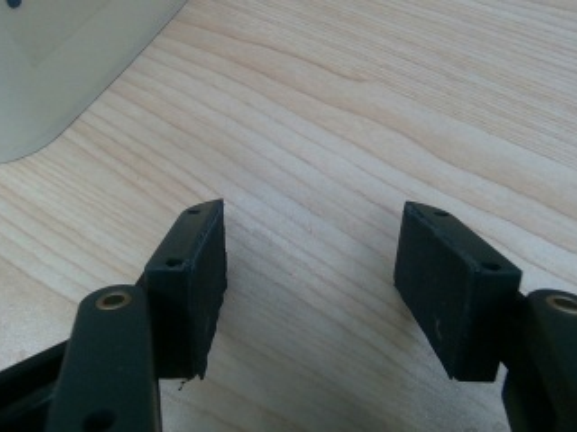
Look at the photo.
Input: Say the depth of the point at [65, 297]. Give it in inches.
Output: 4.1
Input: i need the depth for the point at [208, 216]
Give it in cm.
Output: 8.5
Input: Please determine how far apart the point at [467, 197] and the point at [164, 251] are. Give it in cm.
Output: 9.5
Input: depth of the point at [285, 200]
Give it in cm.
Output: 12.1
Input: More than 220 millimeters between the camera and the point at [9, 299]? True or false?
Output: false
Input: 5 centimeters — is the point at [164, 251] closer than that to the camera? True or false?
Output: false
